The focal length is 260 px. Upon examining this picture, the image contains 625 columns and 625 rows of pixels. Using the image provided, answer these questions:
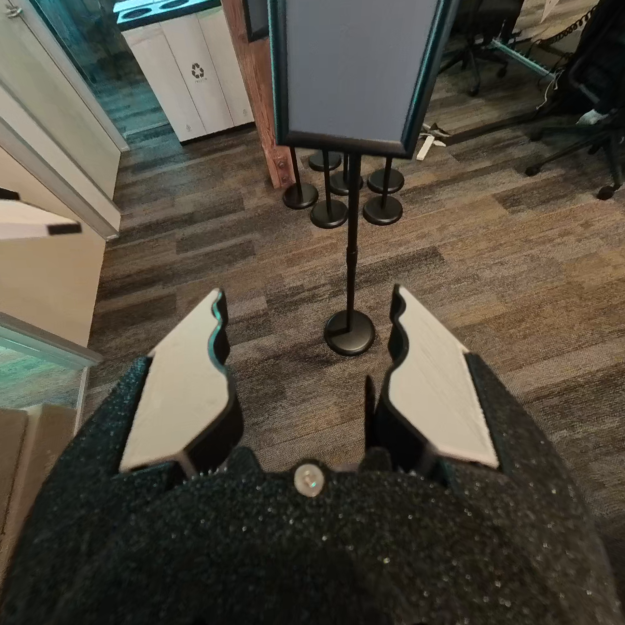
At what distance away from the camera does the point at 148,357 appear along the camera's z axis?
0.086 m

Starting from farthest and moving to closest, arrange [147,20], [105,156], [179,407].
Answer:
1. [105,156]
2. [147,20]
3. [179,407]

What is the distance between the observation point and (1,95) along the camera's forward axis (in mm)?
1280

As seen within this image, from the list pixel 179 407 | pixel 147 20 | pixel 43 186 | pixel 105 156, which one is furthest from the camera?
pixel 105 156

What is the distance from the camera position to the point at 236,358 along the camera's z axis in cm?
129.6

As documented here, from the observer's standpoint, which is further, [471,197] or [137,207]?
[137,207]

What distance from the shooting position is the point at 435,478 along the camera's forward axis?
61 millimetres

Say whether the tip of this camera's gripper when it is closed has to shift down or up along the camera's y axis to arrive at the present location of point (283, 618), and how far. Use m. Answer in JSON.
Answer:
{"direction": "down", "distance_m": 0.058}

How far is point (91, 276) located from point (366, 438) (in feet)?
5.953

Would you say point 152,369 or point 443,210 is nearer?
point 152,369

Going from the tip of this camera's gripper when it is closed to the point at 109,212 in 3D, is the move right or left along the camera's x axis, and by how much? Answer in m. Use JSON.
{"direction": "left", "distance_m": 1.424}

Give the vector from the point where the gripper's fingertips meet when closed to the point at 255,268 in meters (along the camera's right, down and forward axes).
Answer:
(-0.342, -0.250, 1.413)

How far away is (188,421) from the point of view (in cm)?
6.7

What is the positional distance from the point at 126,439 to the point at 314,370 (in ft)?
3.879

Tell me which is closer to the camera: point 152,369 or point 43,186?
point 152,369

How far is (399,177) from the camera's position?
5.751 ft

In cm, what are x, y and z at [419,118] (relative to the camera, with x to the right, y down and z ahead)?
(17.1, -31.1, 41.9)

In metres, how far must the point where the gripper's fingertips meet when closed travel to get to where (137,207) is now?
2.408

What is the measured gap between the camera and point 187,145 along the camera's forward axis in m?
2.355

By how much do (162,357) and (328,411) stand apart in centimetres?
112.4

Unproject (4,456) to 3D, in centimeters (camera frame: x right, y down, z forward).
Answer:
(-111.8, 52.3, 95.1)

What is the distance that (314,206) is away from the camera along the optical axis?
1.710 metres

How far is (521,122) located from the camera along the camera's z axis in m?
1.929

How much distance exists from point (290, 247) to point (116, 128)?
208.3 cm

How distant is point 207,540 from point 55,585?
2.5 centimetres

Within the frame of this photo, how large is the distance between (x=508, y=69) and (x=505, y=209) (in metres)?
1.840

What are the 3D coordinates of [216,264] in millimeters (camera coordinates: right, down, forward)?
(-588, -293, 1614)
